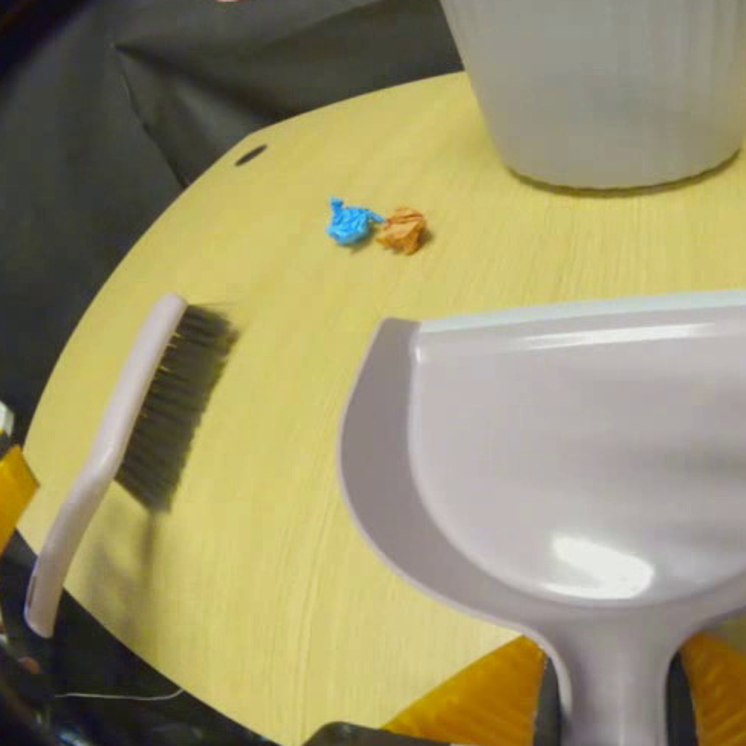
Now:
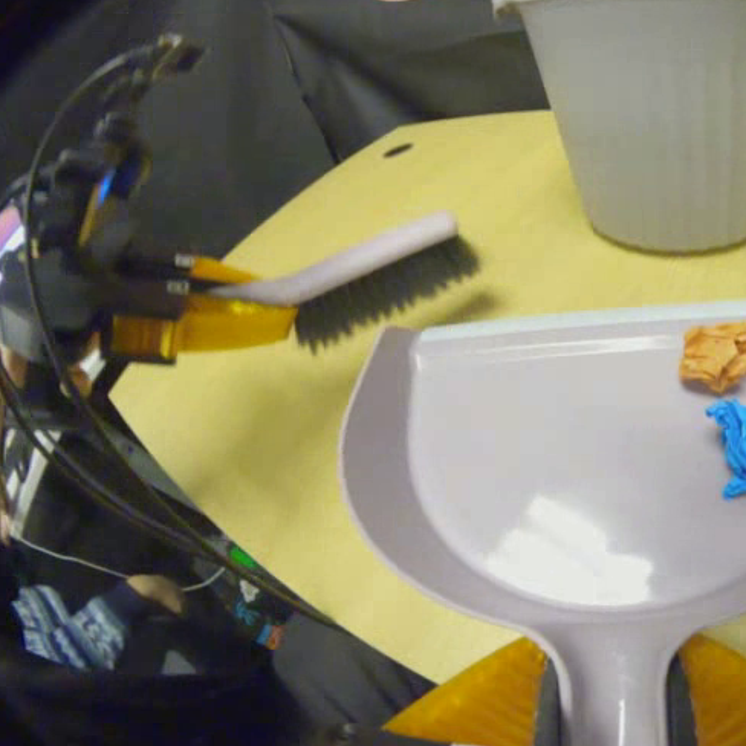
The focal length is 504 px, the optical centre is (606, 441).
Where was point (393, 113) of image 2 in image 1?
[241, 122]
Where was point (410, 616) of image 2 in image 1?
hidden
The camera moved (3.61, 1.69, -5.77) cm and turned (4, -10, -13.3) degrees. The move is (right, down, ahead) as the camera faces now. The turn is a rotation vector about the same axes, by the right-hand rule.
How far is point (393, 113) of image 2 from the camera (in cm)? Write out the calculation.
In image 1: (241, 122)
Lens distortion: too large to triangulate
Depth by eye ≈ 63.4 cm
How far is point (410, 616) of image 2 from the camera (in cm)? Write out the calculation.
In image 1: hidden, so can't triangulate
Depth by eye ≈ 18.5 cm
